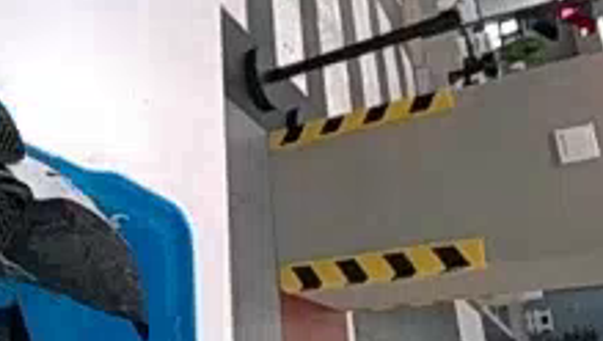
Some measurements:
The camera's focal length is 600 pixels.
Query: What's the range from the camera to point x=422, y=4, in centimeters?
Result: 808.8
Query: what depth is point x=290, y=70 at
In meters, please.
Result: 2.751
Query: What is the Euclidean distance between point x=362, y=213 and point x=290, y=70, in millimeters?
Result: 760
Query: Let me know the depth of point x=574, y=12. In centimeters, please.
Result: 742.2
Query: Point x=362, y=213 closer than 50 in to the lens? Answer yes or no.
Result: no
